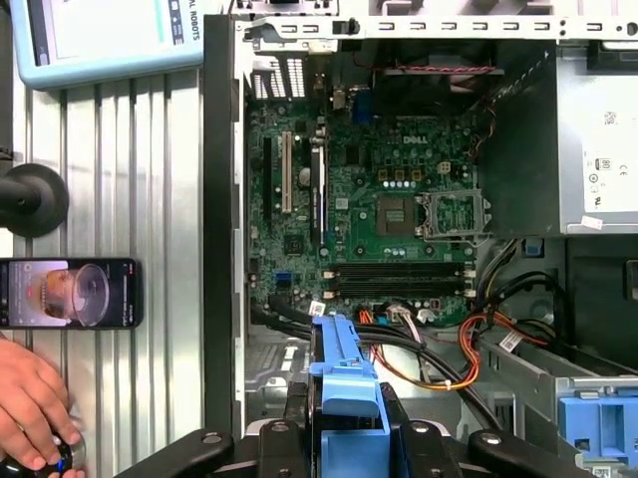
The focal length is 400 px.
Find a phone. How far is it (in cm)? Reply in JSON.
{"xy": [63, 293], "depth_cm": 43.0}
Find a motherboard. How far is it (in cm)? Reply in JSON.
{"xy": [369, 208], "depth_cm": 42.8}
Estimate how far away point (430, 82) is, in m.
0.301
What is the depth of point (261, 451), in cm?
9.7
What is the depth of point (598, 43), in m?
0.280
